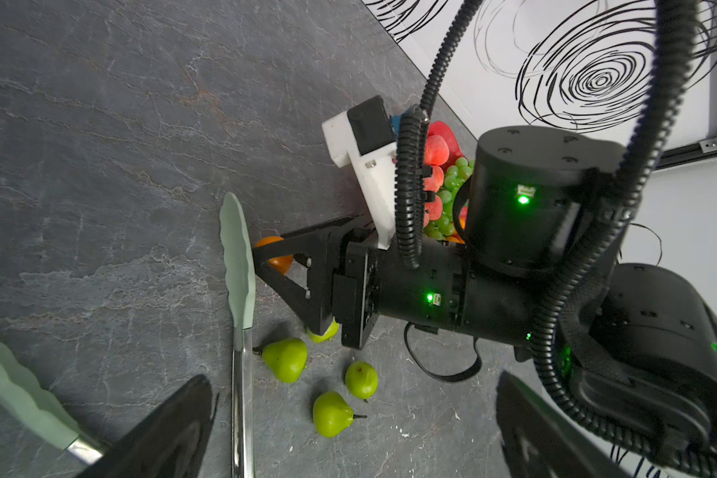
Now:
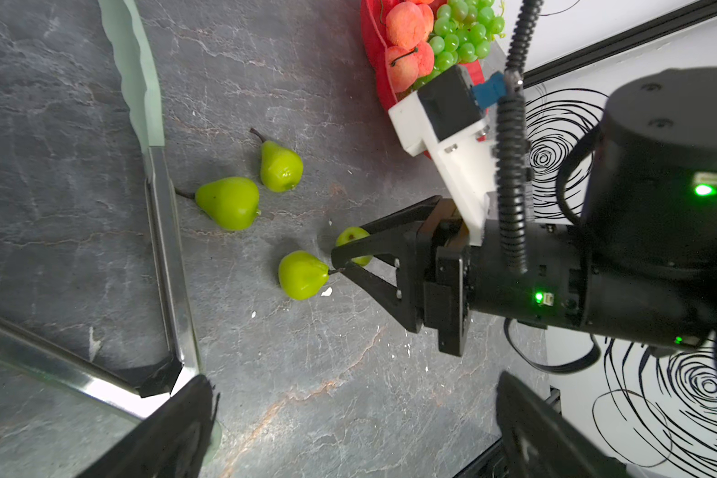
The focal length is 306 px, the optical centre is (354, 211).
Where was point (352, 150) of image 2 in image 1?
hidden
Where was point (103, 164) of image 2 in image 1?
[208, 336]
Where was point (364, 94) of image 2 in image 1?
hidden
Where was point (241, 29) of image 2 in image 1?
[302, 212]
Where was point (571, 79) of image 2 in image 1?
hidden
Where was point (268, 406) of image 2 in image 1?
out of view
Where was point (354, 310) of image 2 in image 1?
[368, 438]
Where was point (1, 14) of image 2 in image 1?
[167, 242]
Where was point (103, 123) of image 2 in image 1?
[211, 305]
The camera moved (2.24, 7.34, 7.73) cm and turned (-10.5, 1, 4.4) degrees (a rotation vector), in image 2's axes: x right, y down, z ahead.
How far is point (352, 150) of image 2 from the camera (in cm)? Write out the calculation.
In image 1: hidden, so can't triangulate
Depth by eye ≈ 29.3 cm
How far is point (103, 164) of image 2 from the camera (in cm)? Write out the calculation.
In image 1: (208, 336)
Lens distortion: small, but non-square pixels can throw off triangulation
Depth by eye ≈ 15.5 cm
